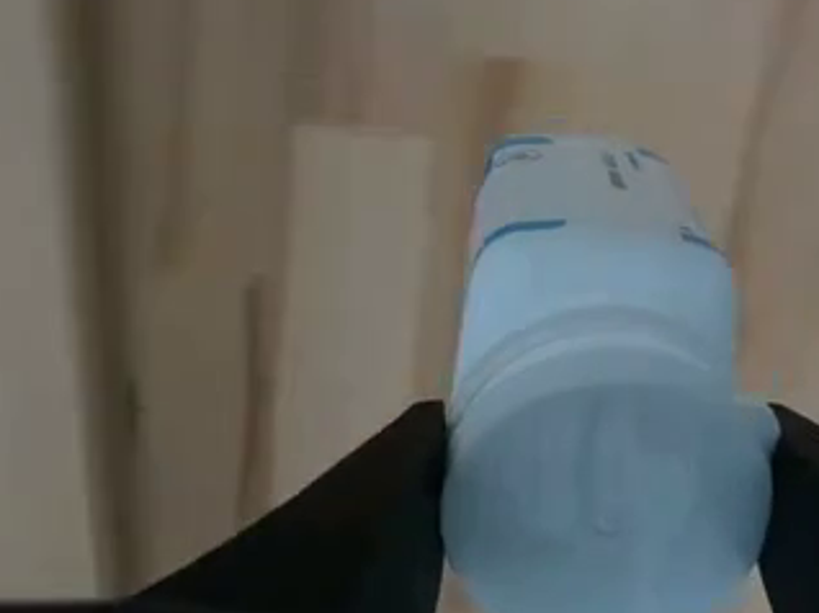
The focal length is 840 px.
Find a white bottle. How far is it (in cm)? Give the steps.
Pixel: (609, 482)
Opposite edges: (456, 381), (746, 402)
Span in the image = √((746 - 456)² + (402 - 381)²) = 291 px
True span ≈ 3.3 cm
Depth = focal length × true span / span in the image = 840 × 3.3 / 291 = 9.5 cm
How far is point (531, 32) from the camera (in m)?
0.24
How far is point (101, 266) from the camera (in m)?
0.26
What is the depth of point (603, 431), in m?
0.09
